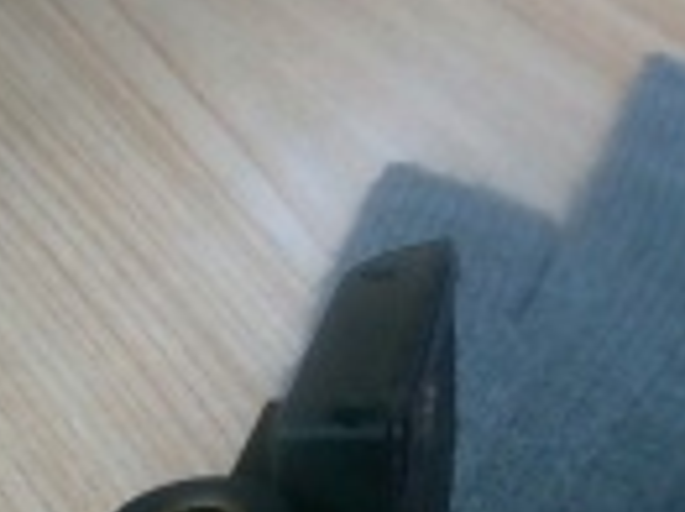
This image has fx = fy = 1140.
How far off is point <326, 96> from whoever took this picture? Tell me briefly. Seen from the camera, point <326, 96> lies at a depth of 19.1 centimetres.
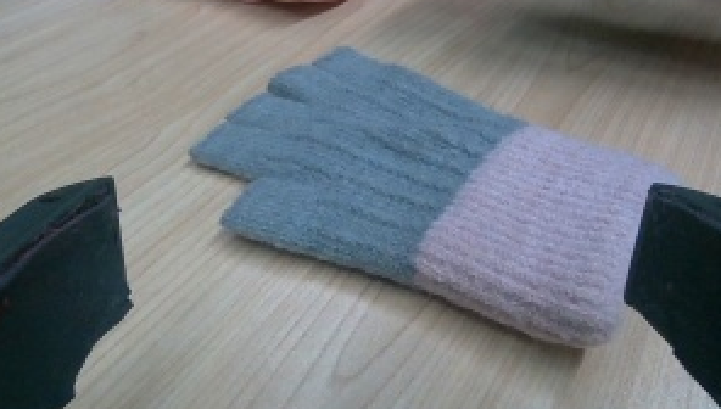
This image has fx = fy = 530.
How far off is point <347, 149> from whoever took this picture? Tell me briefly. Seen from the camera, point <347, 149> lies at a depth of 19.3 centimetres.
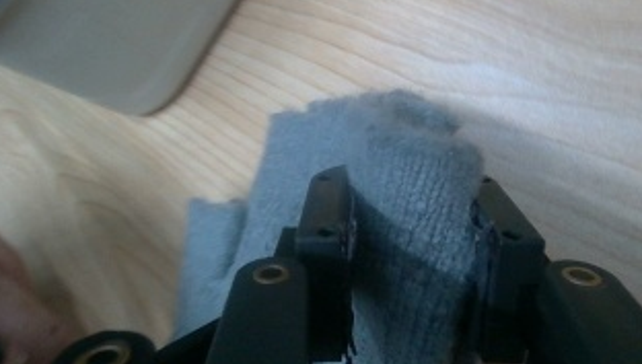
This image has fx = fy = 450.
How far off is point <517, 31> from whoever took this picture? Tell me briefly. Seen from the camera, point <517, 31> lies at a depth of 13.3 centimetres.
